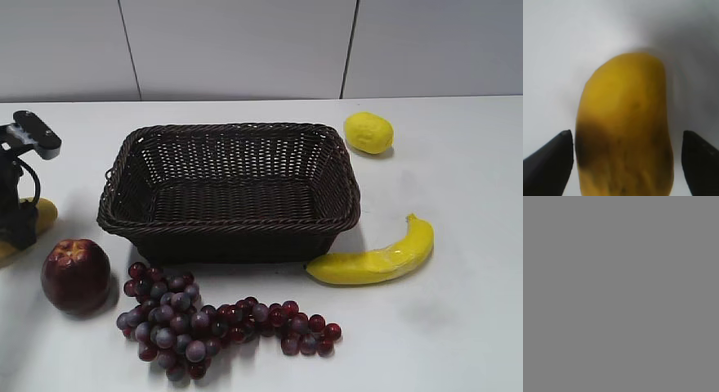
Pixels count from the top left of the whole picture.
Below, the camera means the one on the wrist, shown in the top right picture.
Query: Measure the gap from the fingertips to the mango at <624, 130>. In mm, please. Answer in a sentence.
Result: The mango at <624, 130> is located 18 mm from the end effector's fingertips.
